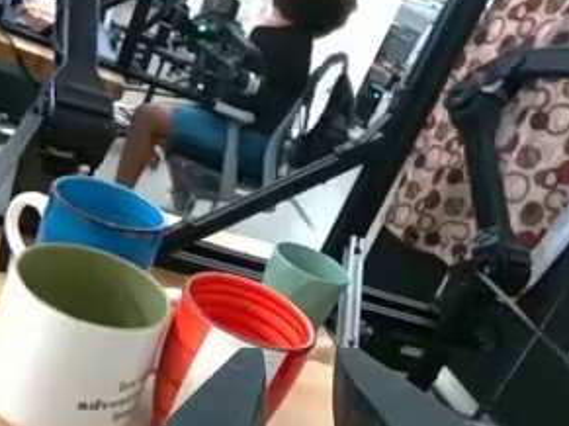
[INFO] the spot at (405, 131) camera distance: 0.8 meters
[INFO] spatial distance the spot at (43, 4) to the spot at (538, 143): 2.0 meters
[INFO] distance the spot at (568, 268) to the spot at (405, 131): 2.1 meters
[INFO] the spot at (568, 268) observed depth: 2.6 meters
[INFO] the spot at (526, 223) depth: 2.7 meters
